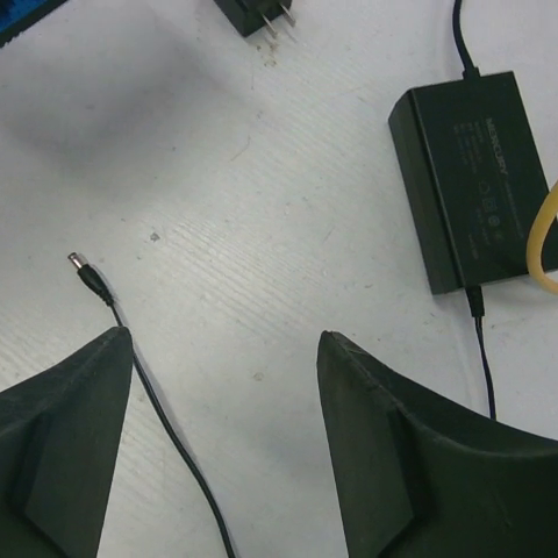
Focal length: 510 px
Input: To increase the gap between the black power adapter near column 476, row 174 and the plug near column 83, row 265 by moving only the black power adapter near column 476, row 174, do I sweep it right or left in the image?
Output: right
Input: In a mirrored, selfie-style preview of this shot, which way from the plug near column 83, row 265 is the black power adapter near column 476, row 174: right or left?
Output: left
